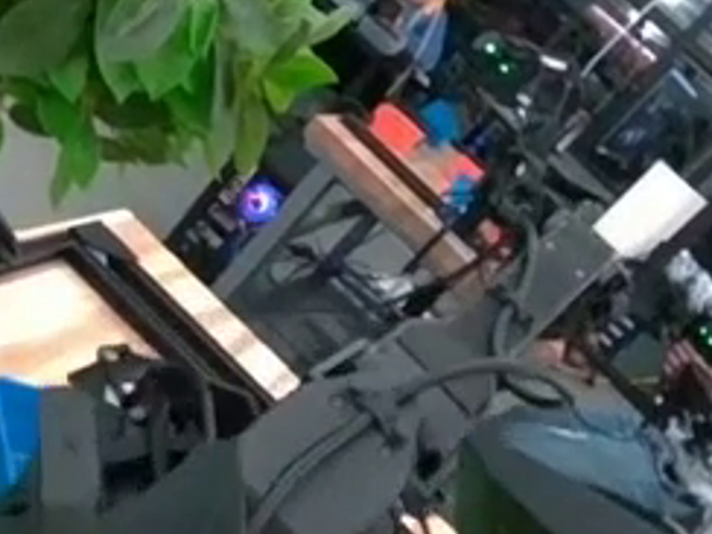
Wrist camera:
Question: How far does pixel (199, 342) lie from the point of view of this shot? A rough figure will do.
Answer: Along the camera's viewing axis, pixel (199, 342) is 96cm out.

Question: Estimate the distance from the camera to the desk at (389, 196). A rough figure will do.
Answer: Along the camera's viewing axis, the desk at (389, 196) is 221cm out.

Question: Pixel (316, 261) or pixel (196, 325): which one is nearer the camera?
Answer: Between pixel (316, 261) and pixel (196, 325), the lens is nearest to pixel (196, 325).

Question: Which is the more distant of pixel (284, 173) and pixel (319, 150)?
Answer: Out of pixel (284, 173) and pixel (319, 150), the one further from the camera is pixel (284, 173).

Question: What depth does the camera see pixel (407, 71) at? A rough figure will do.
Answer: By my estimate, pixel (407, 71) is 443cm from the camera.

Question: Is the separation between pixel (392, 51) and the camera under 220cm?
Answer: no

